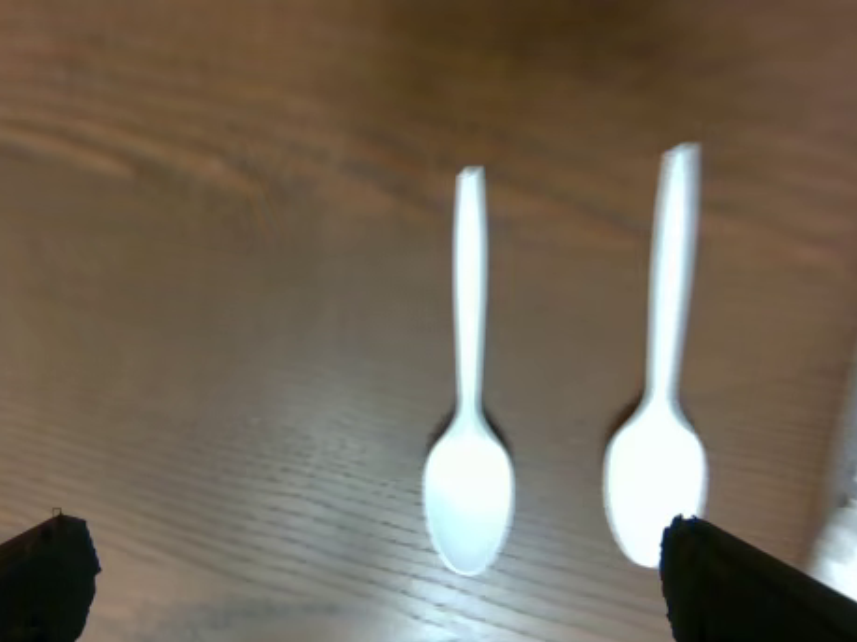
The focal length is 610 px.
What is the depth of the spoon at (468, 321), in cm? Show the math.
Physical span ≈ 17.8 cm
Edges: (468, 168), (468, 575)
Span in the image = 575 - 168 = 407 px
Distance from the camera = focal length × physical span / span in the image = 610 × 17.8 / 407 = 26.7 cm
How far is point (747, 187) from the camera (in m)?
0.238
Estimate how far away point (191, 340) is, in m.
0.274
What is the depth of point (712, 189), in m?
0.240
